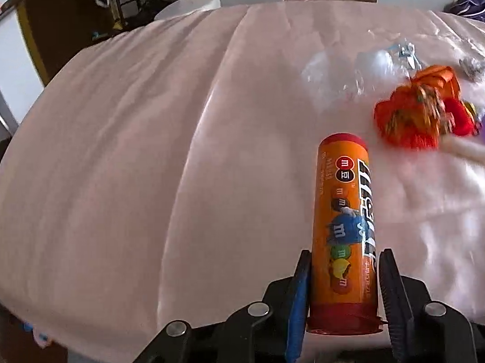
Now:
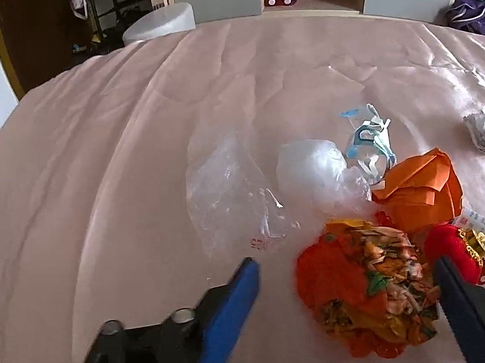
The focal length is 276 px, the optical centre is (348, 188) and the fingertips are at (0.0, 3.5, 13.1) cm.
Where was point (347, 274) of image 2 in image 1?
[403, 100]
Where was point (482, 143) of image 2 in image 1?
[471, 72]
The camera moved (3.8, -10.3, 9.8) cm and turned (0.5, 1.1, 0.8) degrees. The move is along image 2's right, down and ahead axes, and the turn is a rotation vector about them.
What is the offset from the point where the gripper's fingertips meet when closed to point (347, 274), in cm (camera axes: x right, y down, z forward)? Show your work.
Same point in image 1: (403, 100)
Lens distortion: too large to triangulate
Depth ≈ 10.1 cm
Right of the camera = (x - centre x) · depth / focal length = (347 - 348) · 10.1 / 276 = 0.0 cm
Down from the camera = (y - centre y) · depth / focal length = (274 - 188) · 10.1 / 276 = 3.1 cm
From the fingertips = (right, down, depth) - fingertips = (0.0, 3.1, 10.1) - (0.0, 3.5, 13.1) = (0.0, -0.4, -3.0) cm
Between the fingers? maybe
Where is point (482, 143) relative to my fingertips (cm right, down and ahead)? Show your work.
Same point in image 1: (471, 72)
Lens distortion: too large to triangulate
Depth ≈ 18.8 cm
Right of the camera ≈ 10.1 cm
Down from the camera ≈ -3.4 cm
From the fingertips = (right, down, depth) - fingertips = (10.1, -3.4, 18.8) - (0.0, 3.5, 13.1) = (10.1, -6.9, 5.7) cm
Between the fingers? no
